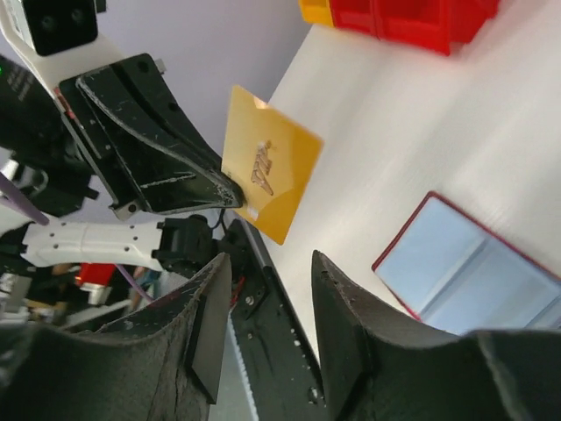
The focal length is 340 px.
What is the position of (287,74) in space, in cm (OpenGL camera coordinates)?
(1.5, 27.6, -67.9)

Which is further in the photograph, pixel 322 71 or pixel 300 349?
pixel 322 71

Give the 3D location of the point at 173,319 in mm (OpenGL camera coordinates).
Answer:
(-25, -24, -78)

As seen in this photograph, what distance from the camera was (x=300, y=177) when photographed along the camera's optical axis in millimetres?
171

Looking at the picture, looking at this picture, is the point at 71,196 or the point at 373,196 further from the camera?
the point at 373,196

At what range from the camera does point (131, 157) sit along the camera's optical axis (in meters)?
0.23

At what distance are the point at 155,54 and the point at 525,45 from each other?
0.59 metres

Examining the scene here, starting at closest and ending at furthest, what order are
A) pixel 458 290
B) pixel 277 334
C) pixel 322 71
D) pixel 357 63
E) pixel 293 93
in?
pixel 458 290 < pixel 277 334 < pixel 357 63 < pixel 322 71 < pixel 293 93

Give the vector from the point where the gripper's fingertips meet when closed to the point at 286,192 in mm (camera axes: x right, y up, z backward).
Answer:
(7, 31, -34)

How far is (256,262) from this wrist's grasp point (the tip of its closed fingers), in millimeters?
413

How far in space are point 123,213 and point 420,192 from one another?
0.928 feet

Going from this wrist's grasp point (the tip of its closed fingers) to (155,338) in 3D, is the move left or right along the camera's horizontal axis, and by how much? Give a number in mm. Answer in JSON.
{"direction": "left", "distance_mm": 19}

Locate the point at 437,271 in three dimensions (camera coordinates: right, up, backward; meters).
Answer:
(0.143, -0.053, -0.309)

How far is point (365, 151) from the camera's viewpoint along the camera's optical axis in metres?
0.44

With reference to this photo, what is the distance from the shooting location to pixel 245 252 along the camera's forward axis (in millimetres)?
583

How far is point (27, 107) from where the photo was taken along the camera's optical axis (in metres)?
0.25

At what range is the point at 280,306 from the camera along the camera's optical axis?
48.3 cm

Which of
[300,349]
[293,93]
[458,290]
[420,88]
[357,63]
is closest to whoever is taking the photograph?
[458,290]

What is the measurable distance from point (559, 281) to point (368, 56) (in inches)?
14.88

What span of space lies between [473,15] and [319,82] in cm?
27.1

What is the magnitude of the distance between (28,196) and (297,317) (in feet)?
1.09

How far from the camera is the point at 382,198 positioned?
1.301ft

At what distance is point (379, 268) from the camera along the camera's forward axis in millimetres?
358

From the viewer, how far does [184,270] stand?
0.51 metres

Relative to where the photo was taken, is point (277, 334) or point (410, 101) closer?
point (410, 101)

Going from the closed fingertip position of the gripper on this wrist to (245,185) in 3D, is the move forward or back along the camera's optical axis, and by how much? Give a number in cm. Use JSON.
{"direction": "forward", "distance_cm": 5.2}

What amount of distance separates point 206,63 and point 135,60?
0.51 metres
